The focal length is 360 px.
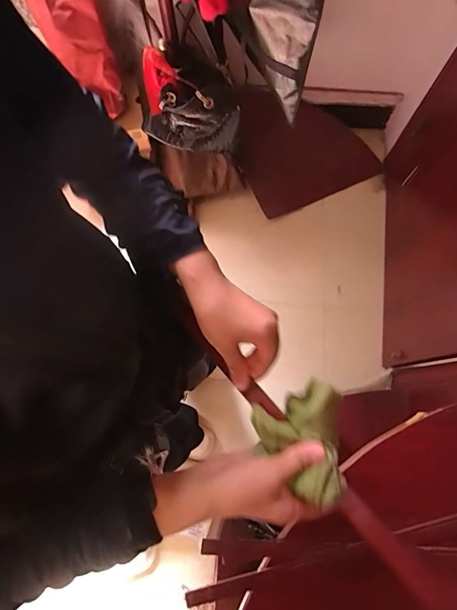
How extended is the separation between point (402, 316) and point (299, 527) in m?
0.915

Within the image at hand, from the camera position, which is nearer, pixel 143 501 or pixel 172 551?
pixel 143 501

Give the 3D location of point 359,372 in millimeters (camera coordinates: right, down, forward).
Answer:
(462, 240, 1268)

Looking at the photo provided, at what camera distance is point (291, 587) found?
0.486 meters

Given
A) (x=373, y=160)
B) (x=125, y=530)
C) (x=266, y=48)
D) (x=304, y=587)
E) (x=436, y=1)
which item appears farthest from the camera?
(x=373, y=160)

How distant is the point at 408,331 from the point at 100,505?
1.135m

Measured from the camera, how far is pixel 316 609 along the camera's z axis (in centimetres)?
47.7

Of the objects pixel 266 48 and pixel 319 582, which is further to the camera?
pixel 266 48

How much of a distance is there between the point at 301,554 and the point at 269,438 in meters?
0.277

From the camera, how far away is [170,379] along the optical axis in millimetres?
423

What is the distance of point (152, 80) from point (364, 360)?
1.119 metres

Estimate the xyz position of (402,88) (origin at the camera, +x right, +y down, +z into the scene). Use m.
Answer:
(0.650, -0.805, 1.337)

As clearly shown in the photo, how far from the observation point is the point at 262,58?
0.840m

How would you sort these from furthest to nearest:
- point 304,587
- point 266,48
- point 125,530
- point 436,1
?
1. point 436,1
2. point 266,48
3. point 304,587
4. point 125,530

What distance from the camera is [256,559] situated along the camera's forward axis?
0.496 metres

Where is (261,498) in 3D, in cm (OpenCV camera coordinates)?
(2.8, 16.3, 30.3)

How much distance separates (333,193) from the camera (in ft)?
4.689

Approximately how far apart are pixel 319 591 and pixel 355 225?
1215mm

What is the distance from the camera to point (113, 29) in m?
1.153

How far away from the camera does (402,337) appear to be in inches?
47.37

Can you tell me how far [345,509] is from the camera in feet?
1.083

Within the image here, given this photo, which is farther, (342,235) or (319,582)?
(342,235)

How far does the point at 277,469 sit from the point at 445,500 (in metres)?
0.361
